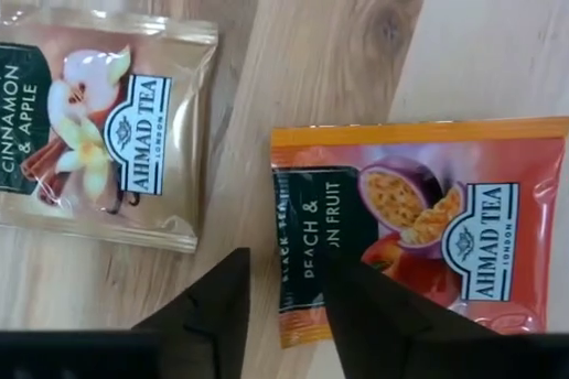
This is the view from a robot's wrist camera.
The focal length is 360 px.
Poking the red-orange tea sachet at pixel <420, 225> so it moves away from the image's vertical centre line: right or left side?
Left.
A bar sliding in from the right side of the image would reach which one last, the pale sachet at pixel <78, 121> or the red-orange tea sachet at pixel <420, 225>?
The pale sachet.
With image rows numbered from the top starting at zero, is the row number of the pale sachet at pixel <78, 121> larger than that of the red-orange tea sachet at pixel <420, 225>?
No.
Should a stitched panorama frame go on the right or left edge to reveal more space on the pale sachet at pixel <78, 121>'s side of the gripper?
Left.
